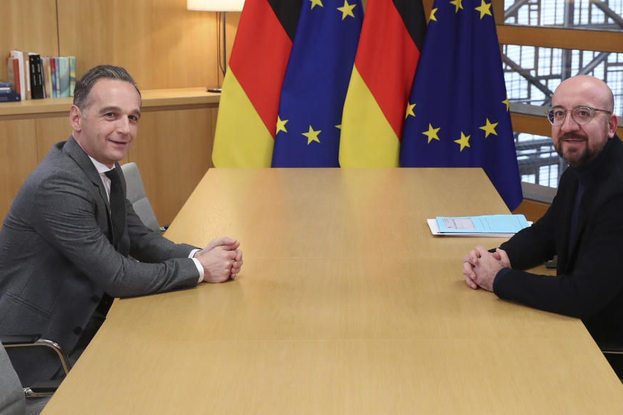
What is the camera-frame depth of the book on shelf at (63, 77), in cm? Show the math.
Opposite edges: (63, 56), (64, 97)
Real size parallel to the image plane ~ 24.8 cm
Apparent size = sqrt((64 - 63)**2 + (97 - 56)**2) = 41 px
Focal length ~ 770 px
Distance from the camera = focal length * real size / apparent size = 770 * 24.8 / 41 = 465.8 cm
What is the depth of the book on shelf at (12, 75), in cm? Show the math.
Opposite edges: (11, 56), (15, 91)
Real size parallel to the image plane ~ 20.6 cm
Apparent size = sqrt((15 - 11)**2 + (91 - 56)**2) = 35 px
Distance from the camera = focal length * real size / apparent size = 770 * 20.6 / 35 = 453.2 cm
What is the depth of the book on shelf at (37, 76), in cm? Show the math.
Opposite edges: (35, 53), (38, 99)
Real size parallel to the image plane ~ 27.2 cm
Apparent size = sqrt((38 - 35)**2 + (99 - 53)**2) = 46 px
Distance from the camera = focal length * real size / apparent size = 770 * 27.2 / 46 = 455.3 cm
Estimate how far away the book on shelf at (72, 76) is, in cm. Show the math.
Opposite edges: (72, 56), (73, 95)
Real size parallel to the image plane ~ 24.3 cm
Apparent size = sqrt((73 - 72)**2 + (95 - 56)**2) = 39 px
Distance from the camera = focal length * real size / apparent size = 770 * 24.3 / 39 = 479.8 cm
